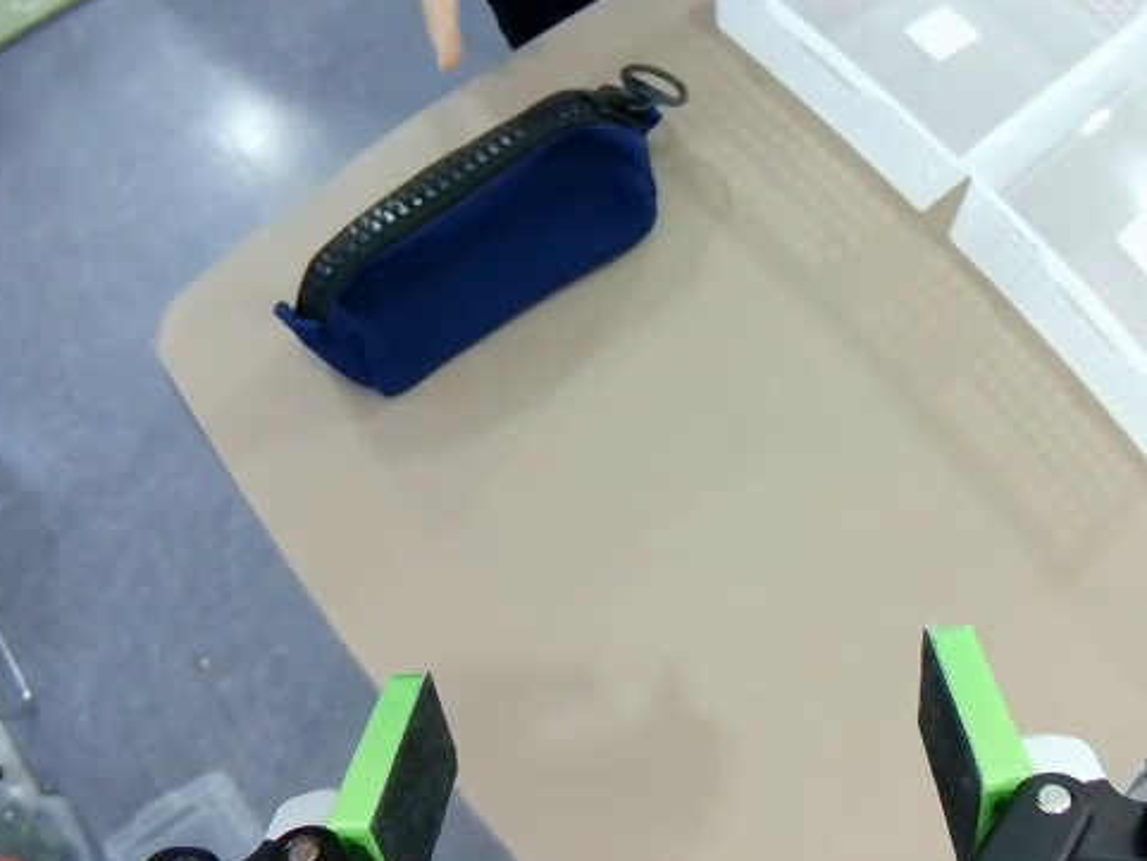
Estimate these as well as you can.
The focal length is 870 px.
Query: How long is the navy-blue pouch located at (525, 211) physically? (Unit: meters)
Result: 0.212 m
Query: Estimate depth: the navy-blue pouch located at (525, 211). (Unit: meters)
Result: 0.444 m
